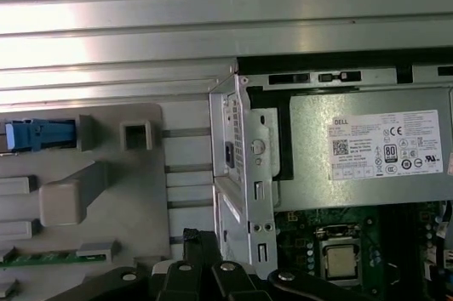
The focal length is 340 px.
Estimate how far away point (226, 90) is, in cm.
32.6
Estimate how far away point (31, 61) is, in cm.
37.7
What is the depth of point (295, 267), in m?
0.354
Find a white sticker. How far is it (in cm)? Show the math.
Location: (387, 144)
Opposite edges: (329, 148), (440, 141)
Apparent size = sqrt((440 - 329)^2 + (148 - 141)^2) = 111 px
Real size: about 7.7 cm
Depth = focal length * real size / apparent size = 340 * 7.7 / 111 = 23.6 cm
